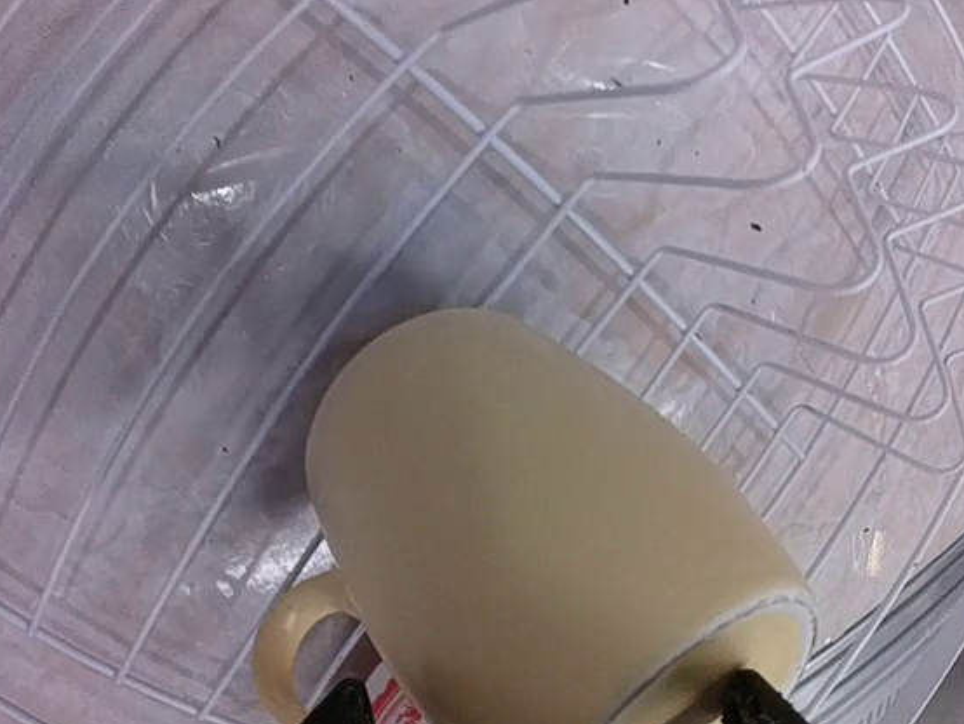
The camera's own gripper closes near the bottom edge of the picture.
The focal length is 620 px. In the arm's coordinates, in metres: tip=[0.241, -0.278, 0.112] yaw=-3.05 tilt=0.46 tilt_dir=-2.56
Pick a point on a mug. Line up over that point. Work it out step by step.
Mug: at (555, 573)
Where the gripper would land: (547, 705)
Offset right in the picture ≈ 0.002 m
Offset up in the picture ≈ 0.026 m
Picture right, in the arm's axes = (cos(yaw), sin(yaw)) = (cos(-3.05), sin(-3.05)) = (-0.996, -0.091)
Picture up, in the arm's axes = (-sin(yaw), cos(yaw)) = (0.091, -0.996)
Move = offset right · picture right + offset up · picture up = 0.002 · (-0.996, -0.091) + 0.026 · (0.091, -0.996) = (0.000, -0.026) m
Target = tip + move = (0.241, -0.278) + (0.000, -0.026) = (0.241, -0.304) m
Length of the move = √(0.000² + (-0.026)²) = 0.026 m
Lined up before moving (within 0.02 m)? 0.026 ≥ 0.02, so no
